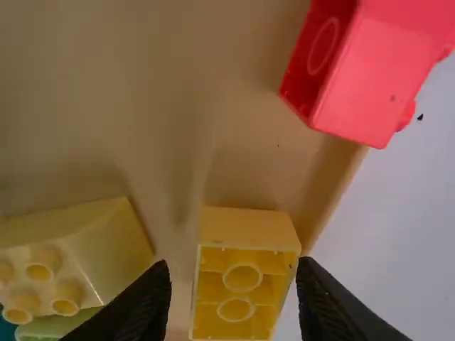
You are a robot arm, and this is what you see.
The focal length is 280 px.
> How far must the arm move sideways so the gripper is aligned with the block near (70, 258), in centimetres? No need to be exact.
That's 5 centimetres to the left.
